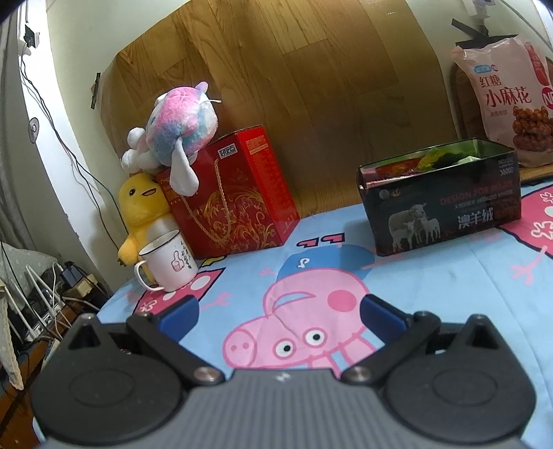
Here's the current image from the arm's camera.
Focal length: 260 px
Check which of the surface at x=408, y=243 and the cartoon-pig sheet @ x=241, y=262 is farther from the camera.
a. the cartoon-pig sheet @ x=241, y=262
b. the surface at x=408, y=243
a
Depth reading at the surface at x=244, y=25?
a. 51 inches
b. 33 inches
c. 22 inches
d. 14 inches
d
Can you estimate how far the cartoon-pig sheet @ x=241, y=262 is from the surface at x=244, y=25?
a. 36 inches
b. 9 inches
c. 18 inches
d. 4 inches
c
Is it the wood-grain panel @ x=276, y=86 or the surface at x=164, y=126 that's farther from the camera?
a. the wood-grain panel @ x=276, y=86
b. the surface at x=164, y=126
a
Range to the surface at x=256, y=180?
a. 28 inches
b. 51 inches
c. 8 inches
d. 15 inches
d
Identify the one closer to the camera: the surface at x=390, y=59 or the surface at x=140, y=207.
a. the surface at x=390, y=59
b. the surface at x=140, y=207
a
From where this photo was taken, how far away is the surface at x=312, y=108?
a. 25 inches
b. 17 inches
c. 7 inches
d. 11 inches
b
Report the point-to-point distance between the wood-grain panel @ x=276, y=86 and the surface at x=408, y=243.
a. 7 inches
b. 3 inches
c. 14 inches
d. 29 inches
c
